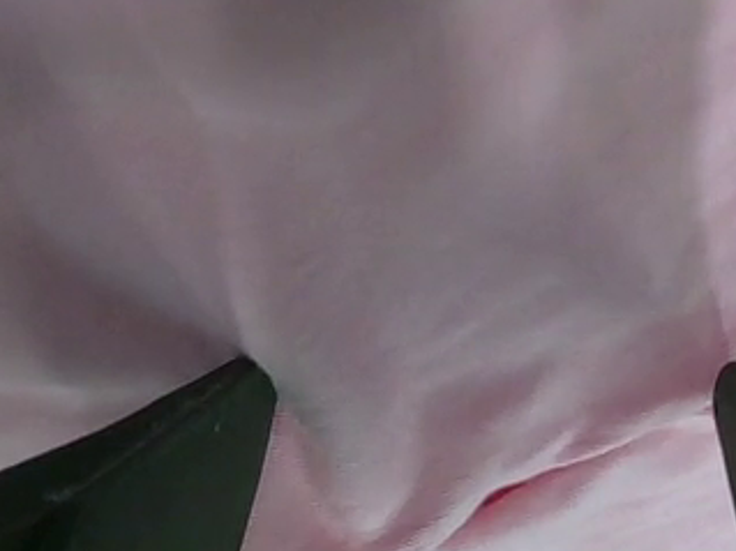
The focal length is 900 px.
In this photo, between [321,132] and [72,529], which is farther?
[321,132]

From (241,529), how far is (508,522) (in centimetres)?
5.3

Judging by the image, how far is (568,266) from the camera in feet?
0.456

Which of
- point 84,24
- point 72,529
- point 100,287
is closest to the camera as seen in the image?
point 72,529

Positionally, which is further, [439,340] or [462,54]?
[439,340]

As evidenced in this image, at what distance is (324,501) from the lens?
0.157m

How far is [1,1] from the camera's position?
0.112 metres

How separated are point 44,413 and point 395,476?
0.056m

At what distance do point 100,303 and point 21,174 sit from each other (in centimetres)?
2.2

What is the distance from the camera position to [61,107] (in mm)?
121

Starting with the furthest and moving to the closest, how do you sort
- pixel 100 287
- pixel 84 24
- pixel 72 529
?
1. pixel 100 287
2. pixel 84 24
3. pixel 72 529

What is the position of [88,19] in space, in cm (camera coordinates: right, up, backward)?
(-3.3, 3.1, -11.4)

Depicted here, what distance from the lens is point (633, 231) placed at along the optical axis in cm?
13.8

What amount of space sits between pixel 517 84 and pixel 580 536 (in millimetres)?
102

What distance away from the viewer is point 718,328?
0.490ft

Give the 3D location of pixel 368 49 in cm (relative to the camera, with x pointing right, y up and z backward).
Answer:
(0.0, 2.9, -11.7)

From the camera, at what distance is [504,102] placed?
0.401 feet

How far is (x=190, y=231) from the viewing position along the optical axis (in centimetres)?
13.1

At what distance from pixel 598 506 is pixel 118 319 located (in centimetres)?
9.6

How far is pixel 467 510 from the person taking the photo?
6.36 inches

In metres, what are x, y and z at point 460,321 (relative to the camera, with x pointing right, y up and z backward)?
(0.015, -0.007, -0.141)

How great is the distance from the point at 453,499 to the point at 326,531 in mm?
23

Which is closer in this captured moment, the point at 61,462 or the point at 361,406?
the point at 61,462
